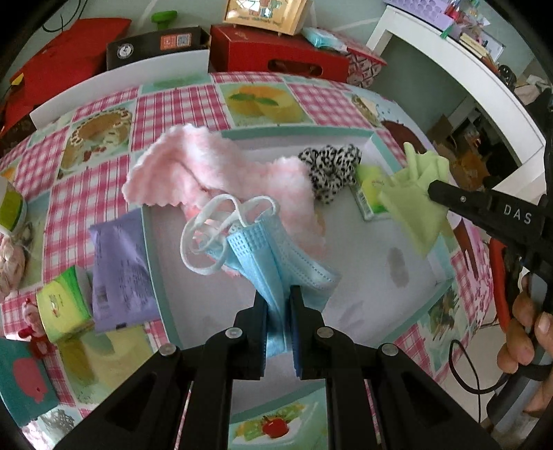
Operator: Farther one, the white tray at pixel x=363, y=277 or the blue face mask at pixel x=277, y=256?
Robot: white tray
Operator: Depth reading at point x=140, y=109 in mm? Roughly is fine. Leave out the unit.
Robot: 208
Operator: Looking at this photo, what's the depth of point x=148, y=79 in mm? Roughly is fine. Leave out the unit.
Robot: 253
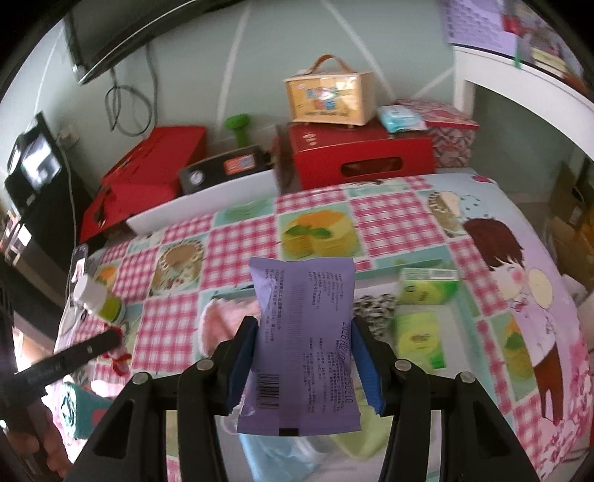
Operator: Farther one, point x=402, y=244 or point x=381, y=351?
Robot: point x=402, y=244
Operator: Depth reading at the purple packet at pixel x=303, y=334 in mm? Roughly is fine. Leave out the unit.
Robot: 105
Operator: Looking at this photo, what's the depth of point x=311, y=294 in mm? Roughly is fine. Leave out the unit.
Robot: 115
